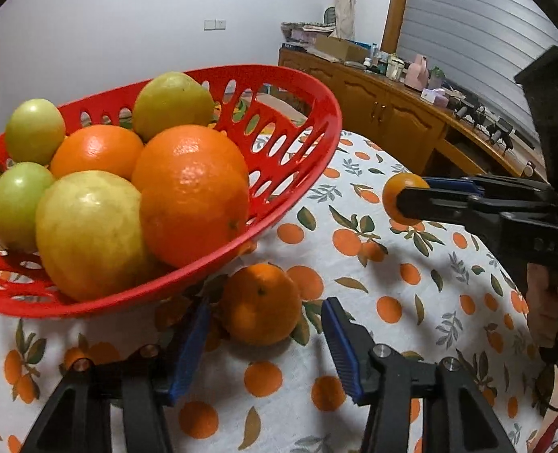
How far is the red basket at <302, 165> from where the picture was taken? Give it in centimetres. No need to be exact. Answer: 12cm.
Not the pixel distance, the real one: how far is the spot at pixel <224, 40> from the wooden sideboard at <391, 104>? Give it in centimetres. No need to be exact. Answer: 137cm.
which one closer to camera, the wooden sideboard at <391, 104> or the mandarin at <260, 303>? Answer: The mandarin.
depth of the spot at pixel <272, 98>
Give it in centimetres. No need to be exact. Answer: 125cm.
